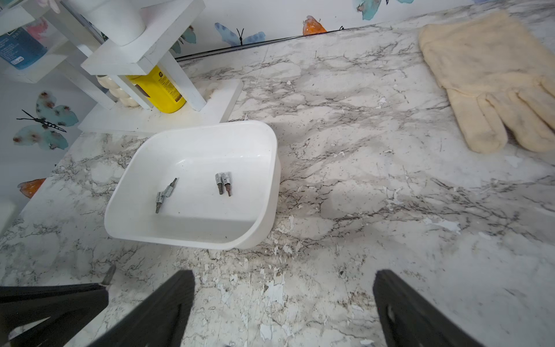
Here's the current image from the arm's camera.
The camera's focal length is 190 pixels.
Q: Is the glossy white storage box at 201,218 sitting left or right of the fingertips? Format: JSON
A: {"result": "left"}
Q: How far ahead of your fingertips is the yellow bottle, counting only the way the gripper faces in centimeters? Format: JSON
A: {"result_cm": 32.6}
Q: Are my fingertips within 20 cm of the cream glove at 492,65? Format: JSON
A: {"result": false}
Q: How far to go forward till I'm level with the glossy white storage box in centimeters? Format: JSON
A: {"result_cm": 17.3}
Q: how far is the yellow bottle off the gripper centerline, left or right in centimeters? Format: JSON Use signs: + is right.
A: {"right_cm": -23.6}
